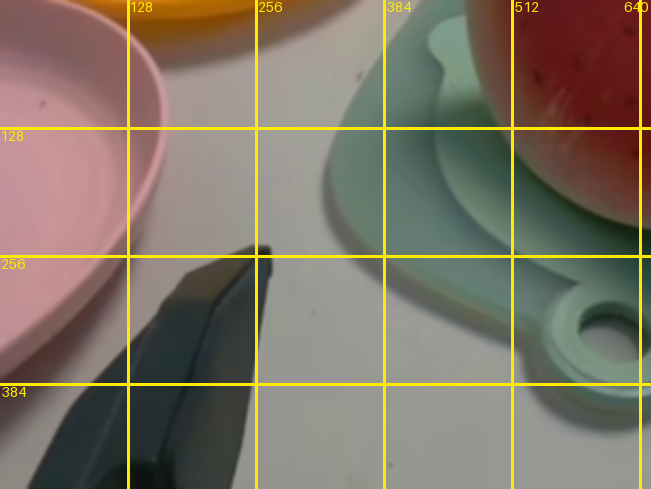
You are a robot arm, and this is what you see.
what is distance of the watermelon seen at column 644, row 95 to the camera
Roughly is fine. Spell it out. twenty centimetres
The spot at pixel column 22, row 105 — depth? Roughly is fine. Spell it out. thirty centimetres
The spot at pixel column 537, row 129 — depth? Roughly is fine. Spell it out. twenty-three centimetres
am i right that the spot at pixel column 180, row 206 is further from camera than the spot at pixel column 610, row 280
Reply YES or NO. YES
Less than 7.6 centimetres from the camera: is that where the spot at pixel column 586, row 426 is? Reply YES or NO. NO
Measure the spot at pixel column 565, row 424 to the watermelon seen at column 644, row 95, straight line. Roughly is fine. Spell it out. nine centimetres
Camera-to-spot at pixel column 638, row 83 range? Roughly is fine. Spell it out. twenty centimetres
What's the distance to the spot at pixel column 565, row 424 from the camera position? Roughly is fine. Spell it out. nineteen centimetres
